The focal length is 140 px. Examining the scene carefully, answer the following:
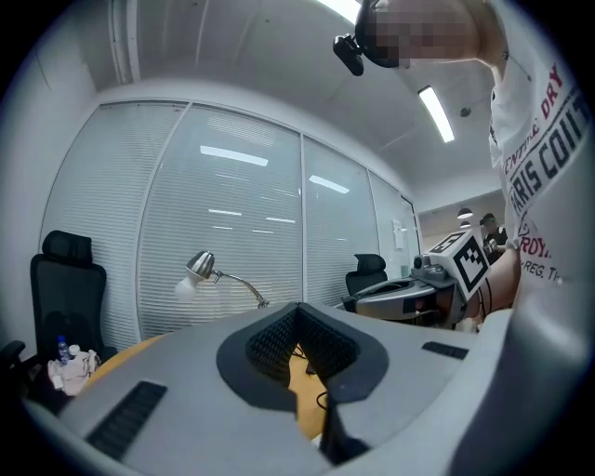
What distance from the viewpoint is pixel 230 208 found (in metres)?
0.847

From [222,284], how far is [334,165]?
151.7 cm

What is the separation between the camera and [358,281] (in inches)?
39.56

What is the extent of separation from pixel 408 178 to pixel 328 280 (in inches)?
147.31

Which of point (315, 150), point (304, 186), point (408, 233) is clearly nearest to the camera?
point (304, 186)

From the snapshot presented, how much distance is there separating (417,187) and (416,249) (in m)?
1.706

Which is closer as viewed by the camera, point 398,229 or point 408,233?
point 398,229

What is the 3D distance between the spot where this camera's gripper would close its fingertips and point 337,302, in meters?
1.195

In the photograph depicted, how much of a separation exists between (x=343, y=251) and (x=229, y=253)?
96.0 cm

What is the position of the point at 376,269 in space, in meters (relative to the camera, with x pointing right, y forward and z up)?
(0.695, 1.099, -0.287)

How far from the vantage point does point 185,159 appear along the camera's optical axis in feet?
2.410

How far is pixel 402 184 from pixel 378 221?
5.858 feet

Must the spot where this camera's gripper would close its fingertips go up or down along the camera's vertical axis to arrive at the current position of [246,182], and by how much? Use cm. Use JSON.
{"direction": "up", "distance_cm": 43.2}

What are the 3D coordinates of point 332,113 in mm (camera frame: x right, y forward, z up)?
(544, 1698, 1859)

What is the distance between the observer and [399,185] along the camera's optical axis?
2428 mm

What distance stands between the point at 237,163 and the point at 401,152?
334.3cm

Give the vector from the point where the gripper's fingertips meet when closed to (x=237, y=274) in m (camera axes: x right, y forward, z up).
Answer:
(-0.368, 0.693, -0.184)

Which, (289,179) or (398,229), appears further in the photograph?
(398,229)

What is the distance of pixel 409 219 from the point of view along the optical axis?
242.6 centimetres

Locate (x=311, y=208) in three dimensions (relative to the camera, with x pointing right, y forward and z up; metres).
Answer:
(0.129, 1.158, 0.230)

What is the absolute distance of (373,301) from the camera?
0.142 metres

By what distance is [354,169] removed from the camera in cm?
162.3

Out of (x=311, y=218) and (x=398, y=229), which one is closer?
(x=311, y=218)

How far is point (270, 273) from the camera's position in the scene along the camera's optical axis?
2.958 ft

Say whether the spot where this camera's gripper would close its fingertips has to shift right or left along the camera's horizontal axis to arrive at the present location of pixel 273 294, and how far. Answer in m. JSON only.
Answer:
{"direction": "left", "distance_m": 0.160}

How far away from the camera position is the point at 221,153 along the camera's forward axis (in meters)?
0.866

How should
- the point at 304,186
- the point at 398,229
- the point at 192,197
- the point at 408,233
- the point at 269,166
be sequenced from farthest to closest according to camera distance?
the point at 408,233 > the point at 398,229 > the point at 304,186 > the point at 269,166 > the point at 192,197
